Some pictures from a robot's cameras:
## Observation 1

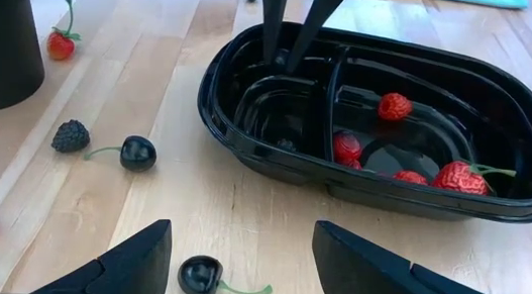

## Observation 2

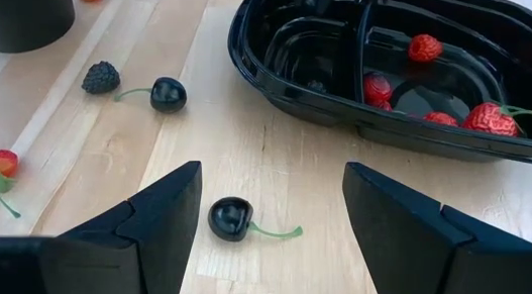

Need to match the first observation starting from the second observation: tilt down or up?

up

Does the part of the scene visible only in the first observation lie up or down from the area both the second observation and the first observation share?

up

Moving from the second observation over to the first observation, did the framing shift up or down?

up

